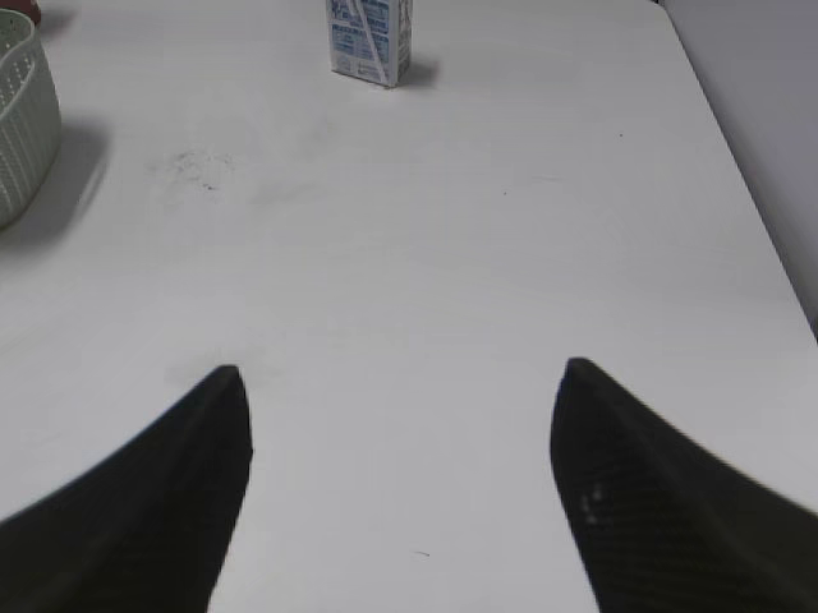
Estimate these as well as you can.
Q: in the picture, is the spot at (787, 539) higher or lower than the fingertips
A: lower
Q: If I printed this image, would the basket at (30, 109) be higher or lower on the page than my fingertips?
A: higher
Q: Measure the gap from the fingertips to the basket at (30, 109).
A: 0.42m
